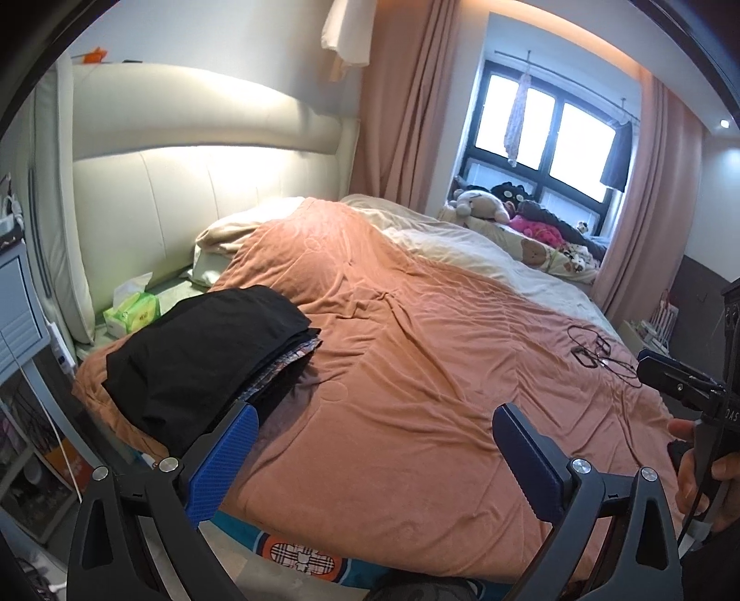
Question: What is the distance between the camera and the cream headboard at (185,194)? Report lengths in millimetres. No need to be exact.
Answer: Approximately 595 millimeters

Question: Which is the far one, the surface at (530,280) or the green tissue pack at (132,315)?
Answer: The surface at (530,280)

Question: Please report the distance between the lens and the orange blanket at (416,347). Report lengths in millimetres. No need to be exact.
Answer: Approximately 637 millimeters

Question: Find the distance between the surface at (528,174) and the camera. Report lengths in millimetres. No need to be exact.
Answer: Approximately 1982 millimeters

